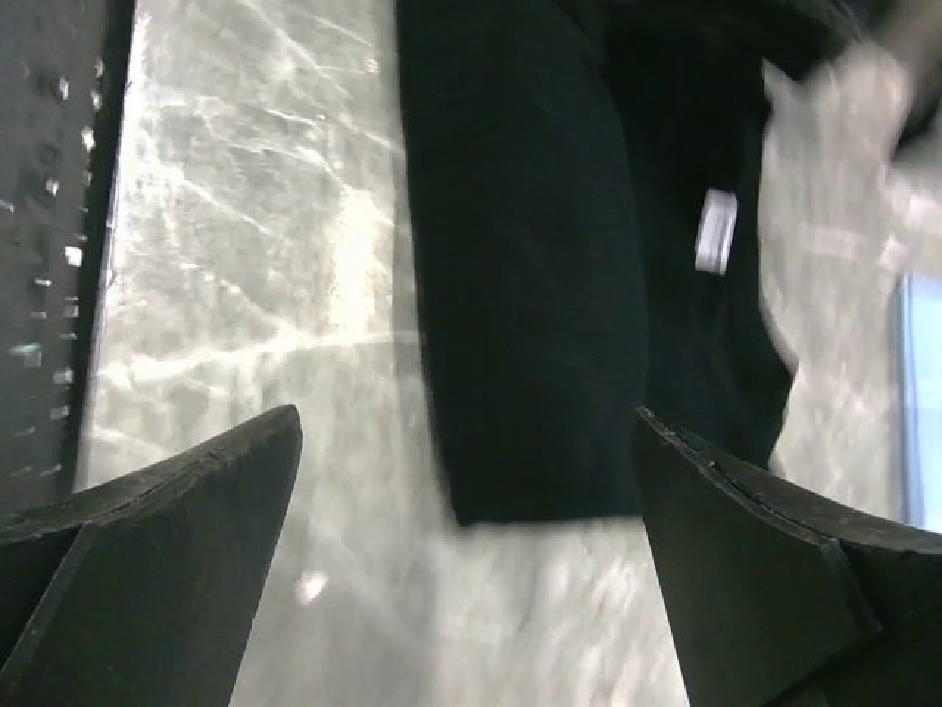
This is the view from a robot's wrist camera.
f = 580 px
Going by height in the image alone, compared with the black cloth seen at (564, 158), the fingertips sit lower.
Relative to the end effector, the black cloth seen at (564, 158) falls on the right.
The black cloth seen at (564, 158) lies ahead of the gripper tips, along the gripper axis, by 10 cm.
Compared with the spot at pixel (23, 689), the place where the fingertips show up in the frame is higher.
